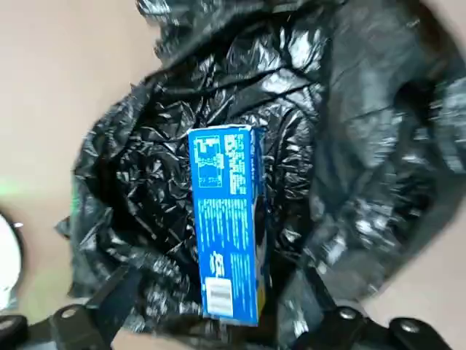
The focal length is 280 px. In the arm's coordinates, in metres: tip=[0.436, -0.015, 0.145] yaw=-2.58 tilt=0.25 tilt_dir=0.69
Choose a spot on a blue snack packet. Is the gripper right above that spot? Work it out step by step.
Blue snack packet: pixel (226, 218)
Going straight down, the gripper lands at: (251, 222)
Error right in the picture ≈ -0.023 m
Error up in the picture ≈ 0.003 m
Picture right, in the arm's axes = (cos(yaw), sin(yaw)) = (cos(-2.58), sin(-2.58)) = (-0.846, -0.533)
Picture up, in the arm's axes = (-sin(yaw), cos(yaw)) = (0.533, -0.846)
Move = error right · picture right + error up · picture up = -0.023 · (-0.846, -0.533) + 0.003 · (0.533, -0.846) = (0.021, 0.010) m
New position = tip + move = (0.436, -0.015) + (0.021, 0.010) = (0.457, -0.005) m
Distance to move = √(0.021² + 0.010²) = 0.023 m
Lined up (within 0.02 m)? 0.023 ≥ 0.02, so no
